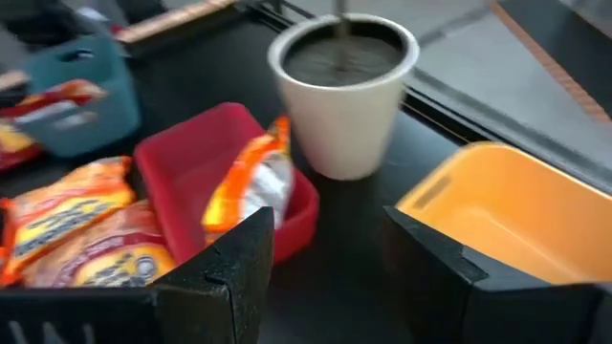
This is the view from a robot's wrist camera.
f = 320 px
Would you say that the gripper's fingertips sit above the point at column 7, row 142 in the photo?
no
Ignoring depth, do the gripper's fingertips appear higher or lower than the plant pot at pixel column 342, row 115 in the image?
lower
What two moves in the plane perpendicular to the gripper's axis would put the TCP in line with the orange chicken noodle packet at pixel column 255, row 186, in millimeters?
46mm to the left and 35mm down
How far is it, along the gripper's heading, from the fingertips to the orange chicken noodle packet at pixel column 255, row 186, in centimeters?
11.6cm
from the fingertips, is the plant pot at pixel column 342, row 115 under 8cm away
no
